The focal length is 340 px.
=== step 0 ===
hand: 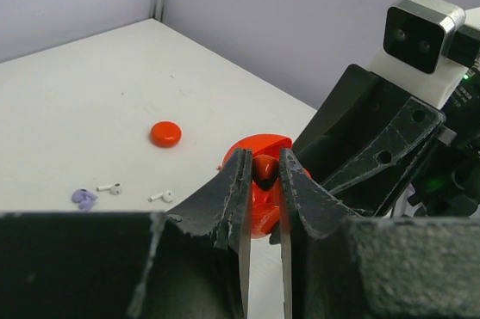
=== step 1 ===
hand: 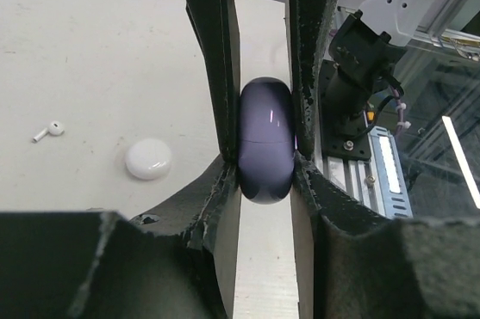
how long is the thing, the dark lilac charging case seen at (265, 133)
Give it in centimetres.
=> 4.6
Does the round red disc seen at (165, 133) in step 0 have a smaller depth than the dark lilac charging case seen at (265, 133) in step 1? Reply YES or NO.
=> NO
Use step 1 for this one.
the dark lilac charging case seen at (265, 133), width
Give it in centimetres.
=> 1.9
